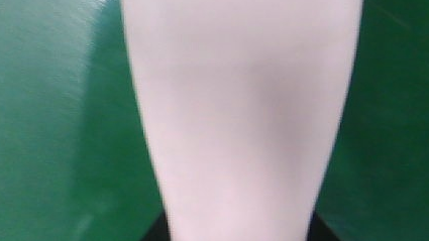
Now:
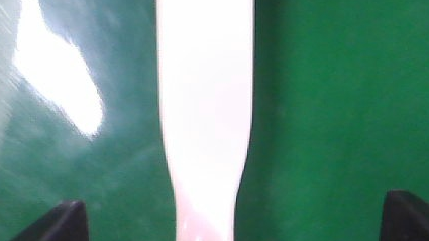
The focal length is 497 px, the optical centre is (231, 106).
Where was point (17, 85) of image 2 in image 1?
[102, 7]
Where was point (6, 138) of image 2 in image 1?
[92, 67]
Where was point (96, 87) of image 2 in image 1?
hidden
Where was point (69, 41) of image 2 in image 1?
out of view
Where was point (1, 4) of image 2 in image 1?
out of view
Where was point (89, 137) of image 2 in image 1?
hidden
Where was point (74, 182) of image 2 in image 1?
hidden
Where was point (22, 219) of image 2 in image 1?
[116, 148]
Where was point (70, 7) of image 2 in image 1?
out of view
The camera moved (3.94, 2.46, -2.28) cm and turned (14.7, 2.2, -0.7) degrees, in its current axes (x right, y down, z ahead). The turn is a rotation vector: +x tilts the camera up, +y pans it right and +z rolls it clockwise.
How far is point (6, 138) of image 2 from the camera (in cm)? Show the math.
Match in image 1: (92, 67)
Lens distortion: small
Corrected for the turn = (92, 67) rotated by (-14.7, -2.2, 0.7) degrees = (69, 194)
Disparity in x = 69 − 6 = 63 px
Pixels from centre = 69 − 231 = -162 px
Depth = (focal length × move right − pixels from centre × move ahead) / disparity = (497 × 3.94 − (-162) × (-2.28)) / 63 = (1958.18 − 369.36) / 63 = 1588.82 / 63 = 25.2 cm
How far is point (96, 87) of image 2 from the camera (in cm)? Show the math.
Match in image 1: hidden, so can't triangulate
Depth ≈ 25.7 cm
